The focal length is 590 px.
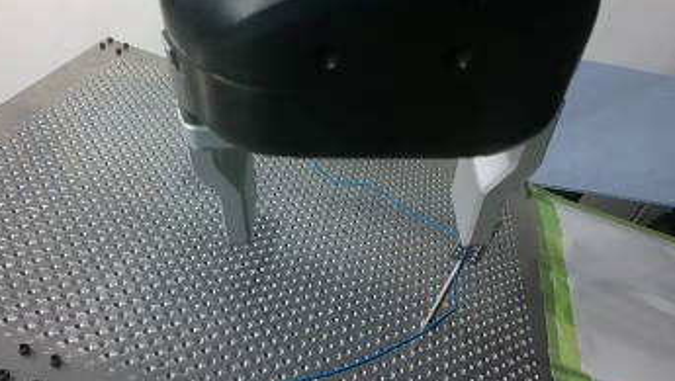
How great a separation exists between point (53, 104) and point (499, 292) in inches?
26.85

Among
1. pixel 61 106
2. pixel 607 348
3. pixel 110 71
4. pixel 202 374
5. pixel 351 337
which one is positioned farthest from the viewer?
pixel 110 71

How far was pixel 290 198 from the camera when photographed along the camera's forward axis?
83.9 centimetres

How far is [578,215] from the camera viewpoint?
105.8 centimetres

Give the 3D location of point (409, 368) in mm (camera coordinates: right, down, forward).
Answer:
(78, 193, 644)

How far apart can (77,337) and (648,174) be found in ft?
3.40

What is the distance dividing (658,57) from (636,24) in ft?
0.37

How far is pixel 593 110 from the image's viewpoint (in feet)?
4.27

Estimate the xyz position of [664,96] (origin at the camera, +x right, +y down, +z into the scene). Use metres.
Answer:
(0.729, -0.209, 1.368)

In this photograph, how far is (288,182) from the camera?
0.87 metres

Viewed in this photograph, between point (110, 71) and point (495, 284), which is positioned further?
point (110, 71)

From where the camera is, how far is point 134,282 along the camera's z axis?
0.62m

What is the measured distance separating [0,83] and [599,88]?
5.220ft

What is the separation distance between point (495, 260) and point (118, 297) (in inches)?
20.59

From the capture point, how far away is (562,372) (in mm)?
712

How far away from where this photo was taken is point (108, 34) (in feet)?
5.13

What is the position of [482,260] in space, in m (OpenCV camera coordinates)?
(0.206, 0.100, 0.853)

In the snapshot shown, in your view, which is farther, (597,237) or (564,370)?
(597,237)

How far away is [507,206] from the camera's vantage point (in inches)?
39.75

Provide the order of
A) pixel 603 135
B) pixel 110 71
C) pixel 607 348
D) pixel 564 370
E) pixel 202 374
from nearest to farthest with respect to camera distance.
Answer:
pixel 202 374
pixel 564 370
pixel 607 348
pixel 110 71
pixel 603 135

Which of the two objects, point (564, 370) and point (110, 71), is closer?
point (564, 370)

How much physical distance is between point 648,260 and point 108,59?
97.1cm

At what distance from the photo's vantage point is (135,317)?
58.8 cm
